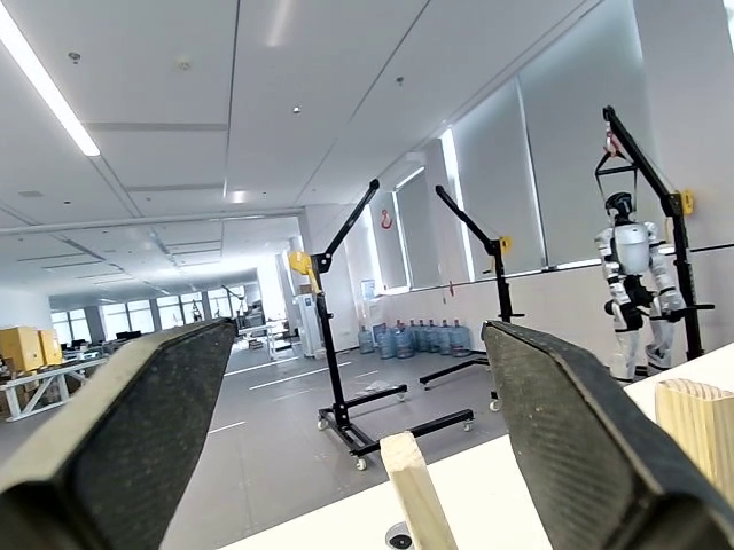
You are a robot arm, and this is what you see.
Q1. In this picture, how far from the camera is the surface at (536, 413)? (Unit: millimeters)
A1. It's 73 mm away.

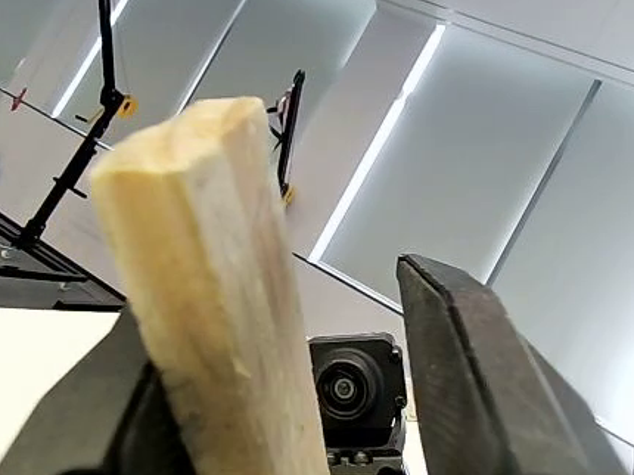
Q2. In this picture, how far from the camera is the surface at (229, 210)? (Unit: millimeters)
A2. It's 63 mm away.

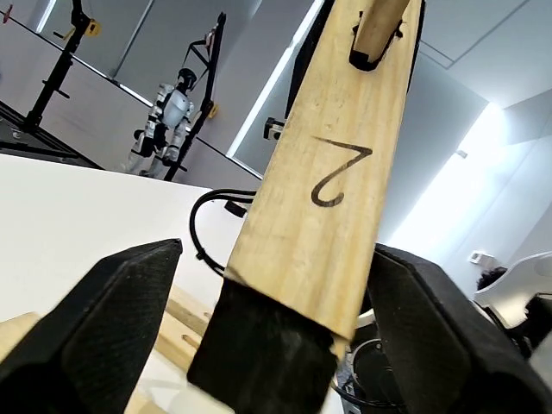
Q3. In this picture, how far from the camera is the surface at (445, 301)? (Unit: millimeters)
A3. It's 69 mm away.

